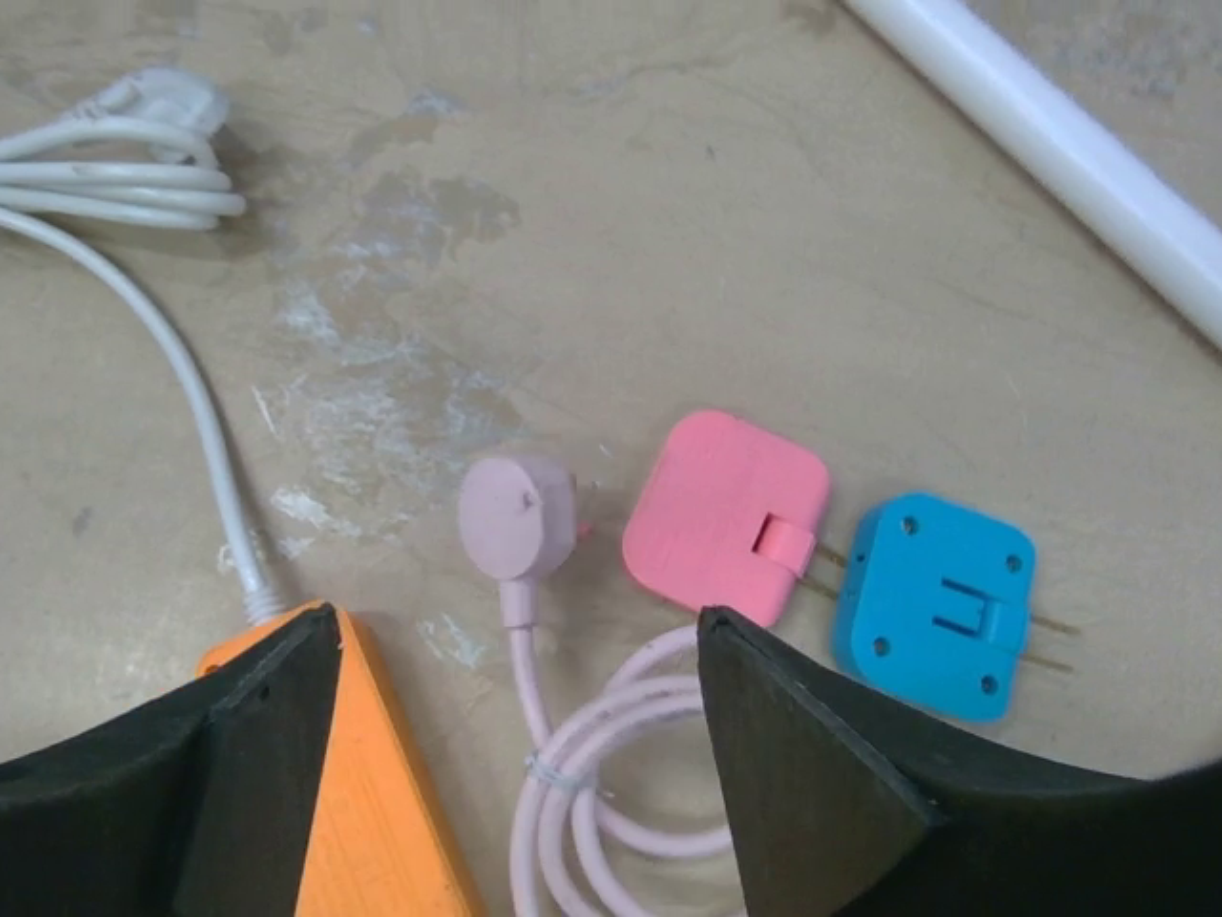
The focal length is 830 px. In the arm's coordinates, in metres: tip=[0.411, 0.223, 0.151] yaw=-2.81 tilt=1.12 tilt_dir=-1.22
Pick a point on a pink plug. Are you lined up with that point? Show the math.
Pink plug: pixel (518, 495)
Where the gripper would land if lowered straight down: (538, 665)
Error right in the image ≈ -0.006 m
Error up in the image ≈ 0.050 m
Image right, in the arm's axes = (cos(yaw), sin(yaw)) = (cos(-2.81), sin(-2.81)) = (-0.946, -0.326)
Image up, in the arm's axes = (-sin(yaw), cos(yaw)) = (0.326, -0.946)
Move = error right · image right + error up · image up = -0.006 · (-0.946, -0.326) + 0.050 · (0.326, -0.946) = (0.022, -0.045) m
Goal = tip + move = (0.411, 0.223) + (0.022, -0.045) = (0.433, 0.178) m
Distance to move = √(0.022² + (-0.045)²) = 0.050 m
Lined up (within 0.02 m)? 0.050 ≥ 0.02, so no
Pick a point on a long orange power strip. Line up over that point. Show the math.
Long orange power strip: pixel (382, 870)
Where the gripper would land if lowered straight down: (538, 665)
Error right in the image ≈ -0.044 m
Error up in the image ≈ -0.056 m
Image right, in the arm's axes = (cos(yaw), sin(yaw)) = (cos(-2.81), sin(-2.81)) = (-0.946, -0.326)
Image up, in the arm's axes = (-sin(yaw), cos(yaw)) = (0.326, -0.946)
Move = error right · image right + error up · image up = -0.044 · (-0.946, -0.326) + (-0.056) · (0.326, -0.946) = (0.023, 0.067) m
Goal = tip + move = (0.411, 0.223) + (0.023, 0.067) = (0.434, 0.290) m
Distance to move = √(0.023² + 0.067²) = 0.071 m
Lined up before the move (within 0.02 m)? 0.071 ≥ 0.02, so no
